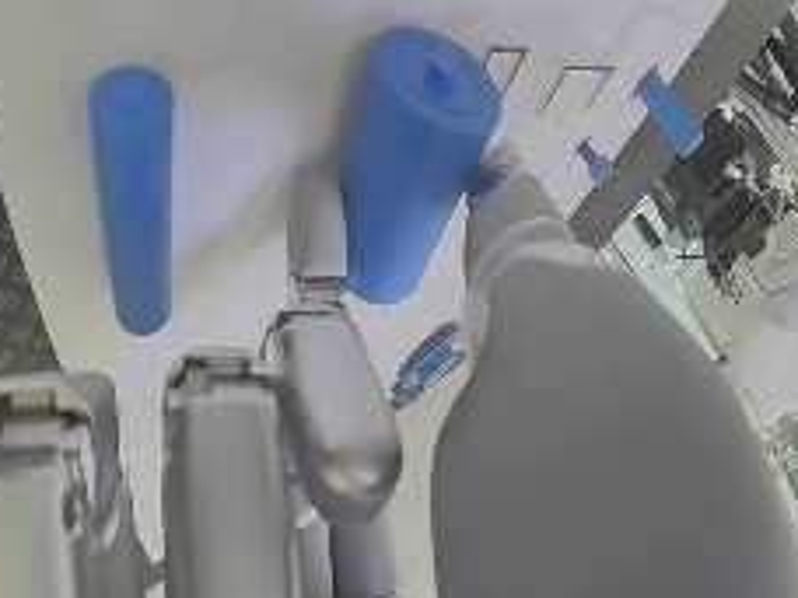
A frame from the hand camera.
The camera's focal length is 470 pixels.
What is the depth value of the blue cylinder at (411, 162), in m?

0.107 m.

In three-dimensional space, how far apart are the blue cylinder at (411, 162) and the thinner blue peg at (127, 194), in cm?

6.1 cm.

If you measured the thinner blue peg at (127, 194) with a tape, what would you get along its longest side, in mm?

47 mm.

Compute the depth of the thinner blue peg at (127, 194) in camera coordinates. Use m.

0.071 m.

